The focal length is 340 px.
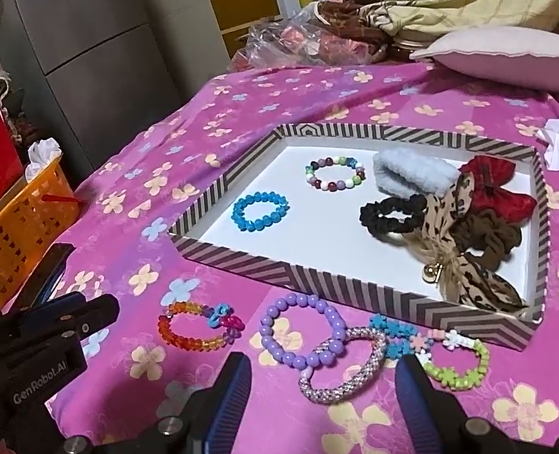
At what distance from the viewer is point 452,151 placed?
1.113 feet

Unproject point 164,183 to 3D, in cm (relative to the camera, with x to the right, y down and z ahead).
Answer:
(-17.8, -7.1, 49.6)

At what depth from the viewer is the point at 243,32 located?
1.34 meters

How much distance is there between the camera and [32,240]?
1.585ft

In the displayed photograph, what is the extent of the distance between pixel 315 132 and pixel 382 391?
33.8 centimetres

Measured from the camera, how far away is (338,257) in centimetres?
28.5

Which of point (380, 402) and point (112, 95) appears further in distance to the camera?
point (112, 95)

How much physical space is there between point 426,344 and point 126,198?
0.47 metres

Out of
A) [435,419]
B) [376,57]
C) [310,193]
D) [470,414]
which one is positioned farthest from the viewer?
[376,57]

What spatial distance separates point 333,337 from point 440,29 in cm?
86.4

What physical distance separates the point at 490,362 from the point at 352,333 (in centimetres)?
9.8

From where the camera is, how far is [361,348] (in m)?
0.22

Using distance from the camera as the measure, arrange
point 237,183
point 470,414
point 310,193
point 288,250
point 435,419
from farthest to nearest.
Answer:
point 237,183, point 310,193, point 288,250, point 470,414, point 435,419

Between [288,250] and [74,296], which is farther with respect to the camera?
[288,250]

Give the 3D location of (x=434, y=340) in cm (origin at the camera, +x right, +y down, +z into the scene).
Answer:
(10.4, 7.5, 19.9)

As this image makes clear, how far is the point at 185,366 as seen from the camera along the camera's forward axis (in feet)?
0.81

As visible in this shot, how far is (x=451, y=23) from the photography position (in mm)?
692

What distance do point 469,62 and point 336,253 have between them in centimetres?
42.9

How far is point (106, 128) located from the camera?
4.015 ft

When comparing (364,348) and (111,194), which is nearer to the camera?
(364,348)

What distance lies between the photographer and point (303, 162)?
0.43 metres

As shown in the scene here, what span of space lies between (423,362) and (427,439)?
132 millimetres

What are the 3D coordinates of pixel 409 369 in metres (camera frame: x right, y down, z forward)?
(0.042, 0.046, 0.097)
